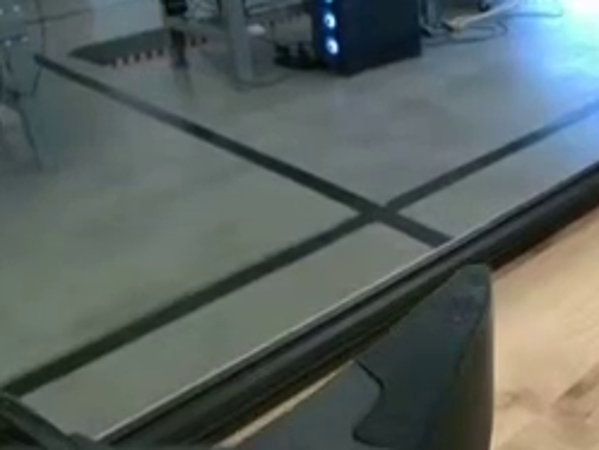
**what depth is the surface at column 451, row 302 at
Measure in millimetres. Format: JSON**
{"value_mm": 91}

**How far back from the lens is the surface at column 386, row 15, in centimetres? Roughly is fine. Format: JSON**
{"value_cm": 355}

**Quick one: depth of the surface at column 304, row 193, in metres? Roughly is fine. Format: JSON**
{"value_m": 2.56}

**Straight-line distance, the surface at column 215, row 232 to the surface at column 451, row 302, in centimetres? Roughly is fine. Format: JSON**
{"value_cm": 233}

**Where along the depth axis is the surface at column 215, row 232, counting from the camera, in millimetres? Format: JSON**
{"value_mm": 2405}

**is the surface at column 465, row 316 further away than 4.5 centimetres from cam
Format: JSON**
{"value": true}

